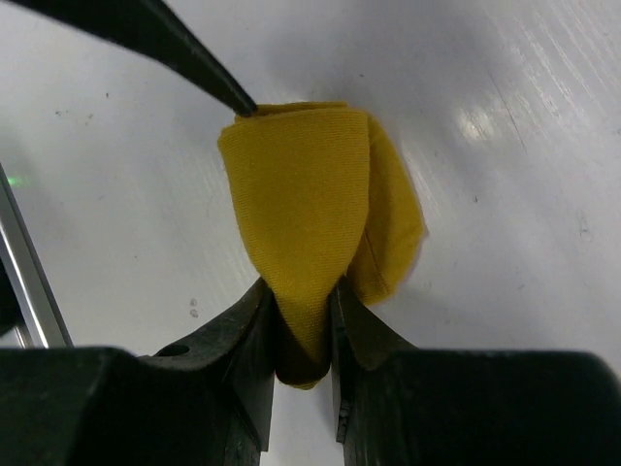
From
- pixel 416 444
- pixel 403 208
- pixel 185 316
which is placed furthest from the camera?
pixel 185 316

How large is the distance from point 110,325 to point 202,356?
0.158m

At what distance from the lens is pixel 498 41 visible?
0.433ft

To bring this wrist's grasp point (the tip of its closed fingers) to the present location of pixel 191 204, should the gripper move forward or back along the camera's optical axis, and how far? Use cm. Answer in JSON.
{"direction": "forward", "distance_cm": 2.9}

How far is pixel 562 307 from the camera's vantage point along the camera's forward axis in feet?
0.420

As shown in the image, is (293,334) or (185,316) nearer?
(293,334)

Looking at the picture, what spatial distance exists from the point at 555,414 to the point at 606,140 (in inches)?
4.97

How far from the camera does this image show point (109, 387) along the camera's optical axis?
0.124ft

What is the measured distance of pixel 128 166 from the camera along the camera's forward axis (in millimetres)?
190

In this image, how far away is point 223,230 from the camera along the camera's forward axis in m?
0.172

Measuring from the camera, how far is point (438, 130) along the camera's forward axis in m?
0.140

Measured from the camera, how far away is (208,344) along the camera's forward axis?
0.256 ft

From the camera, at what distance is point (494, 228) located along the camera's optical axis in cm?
13.4

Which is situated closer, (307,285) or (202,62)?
(202,62)

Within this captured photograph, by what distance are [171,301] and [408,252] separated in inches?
4.53

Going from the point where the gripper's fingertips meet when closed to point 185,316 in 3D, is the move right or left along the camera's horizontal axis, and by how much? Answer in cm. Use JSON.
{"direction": "left", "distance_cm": 5.8}

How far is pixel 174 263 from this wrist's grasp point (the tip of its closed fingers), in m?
0.072

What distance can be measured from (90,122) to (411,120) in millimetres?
164

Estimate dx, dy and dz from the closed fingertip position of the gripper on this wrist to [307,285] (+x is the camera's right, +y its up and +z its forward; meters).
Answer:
(0.002, 0.002, -0.033)

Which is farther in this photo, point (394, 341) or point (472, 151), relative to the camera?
point (472, 151)

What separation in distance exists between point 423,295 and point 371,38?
0.330 ft

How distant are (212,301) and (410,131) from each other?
0.113 metres

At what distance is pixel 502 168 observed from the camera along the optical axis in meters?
0.133

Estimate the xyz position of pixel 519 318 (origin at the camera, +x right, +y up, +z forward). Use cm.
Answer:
(7.0, -3.1, 13.3)

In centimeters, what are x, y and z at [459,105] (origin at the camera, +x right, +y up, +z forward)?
(5.1, 4.5, 13.7)

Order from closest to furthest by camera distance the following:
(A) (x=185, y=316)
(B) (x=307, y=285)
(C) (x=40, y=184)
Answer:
1. (B) (x=307, y=285)
2. (A) (x=185, y=316)
3. (C) (x=40, y=184)

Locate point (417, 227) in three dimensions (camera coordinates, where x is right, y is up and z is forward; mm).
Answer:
(37, 1, 142)
